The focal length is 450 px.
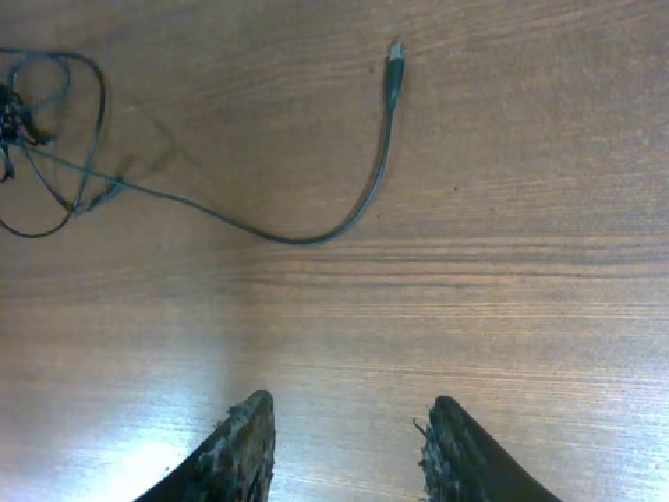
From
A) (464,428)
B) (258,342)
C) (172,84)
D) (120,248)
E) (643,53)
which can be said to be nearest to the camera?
(464,428)

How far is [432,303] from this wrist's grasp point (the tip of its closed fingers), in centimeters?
26.0

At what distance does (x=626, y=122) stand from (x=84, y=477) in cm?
61.8

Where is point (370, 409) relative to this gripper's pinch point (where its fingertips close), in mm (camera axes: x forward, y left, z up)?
(275, -25, -95)

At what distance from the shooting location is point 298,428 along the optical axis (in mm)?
397

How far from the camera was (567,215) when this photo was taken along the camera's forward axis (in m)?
0.30

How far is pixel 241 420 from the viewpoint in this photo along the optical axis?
0.08 m

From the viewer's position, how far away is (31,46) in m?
0.52

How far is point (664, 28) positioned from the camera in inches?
10.92

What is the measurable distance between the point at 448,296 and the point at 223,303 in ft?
0.68

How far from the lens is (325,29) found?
373mm

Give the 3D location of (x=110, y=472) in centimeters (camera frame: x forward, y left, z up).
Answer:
(49.2, 23.9, -23.7)

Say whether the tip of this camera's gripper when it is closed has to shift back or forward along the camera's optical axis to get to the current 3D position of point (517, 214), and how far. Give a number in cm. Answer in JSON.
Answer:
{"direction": "forward", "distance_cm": 22.2}

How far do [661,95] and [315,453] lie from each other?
37.4 centimetres

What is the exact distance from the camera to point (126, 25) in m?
0.46

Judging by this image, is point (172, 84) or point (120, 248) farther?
point (120, 248)

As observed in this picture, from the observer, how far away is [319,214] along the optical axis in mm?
381

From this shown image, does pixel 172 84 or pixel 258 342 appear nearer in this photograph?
pixel 258 342

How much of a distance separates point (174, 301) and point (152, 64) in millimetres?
233

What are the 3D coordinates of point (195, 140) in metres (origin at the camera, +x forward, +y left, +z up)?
(0.430, 0.129, 0.104)

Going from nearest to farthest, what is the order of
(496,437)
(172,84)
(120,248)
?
(496,437), (172,84), (120,248)

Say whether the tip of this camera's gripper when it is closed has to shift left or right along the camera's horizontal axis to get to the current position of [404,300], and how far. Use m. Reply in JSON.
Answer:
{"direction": "right", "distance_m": 0.051}

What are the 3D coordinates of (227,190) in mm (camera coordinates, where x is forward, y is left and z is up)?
(417, 96, 55)

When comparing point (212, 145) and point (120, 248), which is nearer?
point (212, 145)

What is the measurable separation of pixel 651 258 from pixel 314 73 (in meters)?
0.29

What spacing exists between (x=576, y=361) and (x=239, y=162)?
1.039ft

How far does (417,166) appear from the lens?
345mm
